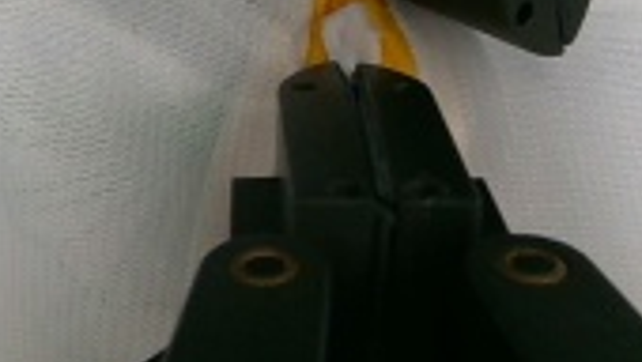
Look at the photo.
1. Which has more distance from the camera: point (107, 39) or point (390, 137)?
point (107, 39)
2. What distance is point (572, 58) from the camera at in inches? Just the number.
4.9
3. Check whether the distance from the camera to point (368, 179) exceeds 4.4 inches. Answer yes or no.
no
